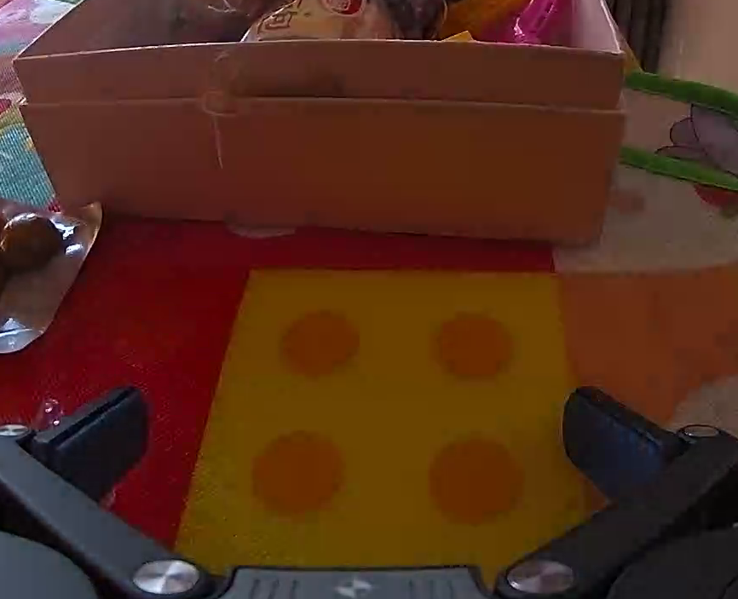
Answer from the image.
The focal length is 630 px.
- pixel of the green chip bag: Not in this picture.
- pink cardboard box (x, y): (330, 143)
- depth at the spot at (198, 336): 0.188 meters.
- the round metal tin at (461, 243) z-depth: No round metal tin in this image.
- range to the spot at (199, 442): 0.164 meters.
